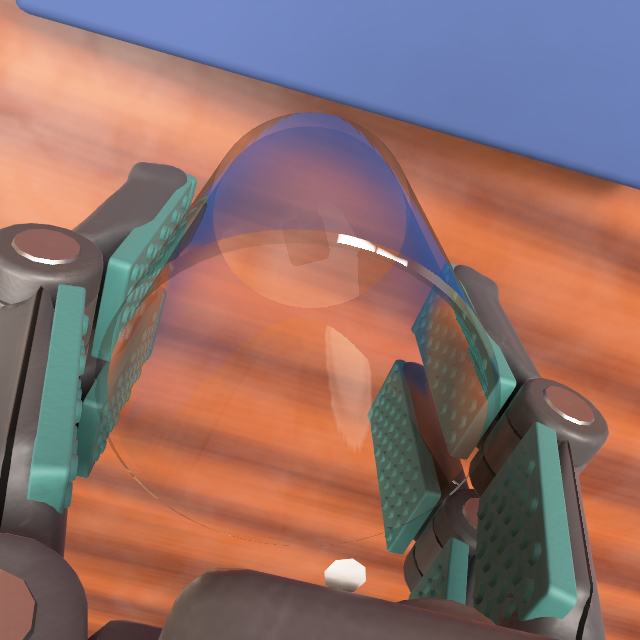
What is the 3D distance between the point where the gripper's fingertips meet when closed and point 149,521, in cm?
30.4

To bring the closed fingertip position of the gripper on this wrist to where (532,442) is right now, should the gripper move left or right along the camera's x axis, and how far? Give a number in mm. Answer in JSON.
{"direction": "right", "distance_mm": 40}

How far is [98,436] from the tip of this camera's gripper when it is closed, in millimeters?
45

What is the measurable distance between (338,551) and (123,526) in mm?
145

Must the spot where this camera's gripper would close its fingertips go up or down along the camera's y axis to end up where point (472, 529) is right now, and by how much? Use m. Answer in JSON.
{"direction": "down", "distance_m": 0.034}

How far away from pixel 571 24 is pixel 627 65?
2.7cm

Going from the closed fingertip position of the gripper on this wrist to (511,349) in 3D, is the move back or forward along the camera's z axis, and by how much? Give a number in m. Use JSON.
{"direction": "back", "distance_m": 0.023}

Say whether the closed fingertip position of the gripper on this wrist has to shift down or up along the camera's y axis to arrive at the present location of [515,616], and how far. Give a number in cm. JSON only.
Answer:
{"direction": "down", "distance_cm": 3.0}

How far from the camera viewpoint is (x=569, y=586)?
0.068 metres

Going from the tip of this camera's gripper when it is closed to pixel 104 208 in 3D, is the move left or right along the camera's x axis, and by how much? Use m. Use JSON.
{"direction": "left", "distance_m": 0.031}

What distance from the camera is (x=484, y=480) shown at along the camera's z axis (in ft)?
0.350

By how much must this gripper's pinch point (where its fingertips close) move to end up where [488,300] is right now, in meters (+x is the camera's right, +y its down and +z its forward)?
(0.044, -0.009, -0.007)

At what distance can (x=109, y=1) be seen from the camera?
211 mm

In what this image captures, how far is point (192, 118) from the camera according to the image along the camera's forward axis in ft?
0.839

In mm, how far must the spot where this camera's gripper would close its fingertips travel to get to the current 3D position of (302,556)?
315

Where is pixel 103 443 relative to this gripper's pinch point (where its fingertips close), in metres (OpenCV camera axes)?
(-0.037, 0.020, -0.015)

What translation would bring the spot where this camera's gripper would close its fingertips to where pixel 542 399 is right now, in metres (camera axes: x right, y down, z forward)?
(0.045, 0.008, -0.035)

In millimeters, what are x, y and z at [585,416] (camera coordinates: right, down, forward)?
(44, 16, 100)

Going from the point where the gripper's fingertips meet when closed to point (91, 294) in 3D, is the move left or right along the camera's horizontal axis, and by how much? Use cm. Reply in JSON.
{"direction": "left", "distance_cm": 2.7}

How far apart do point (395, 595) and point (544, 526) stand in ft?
1.301
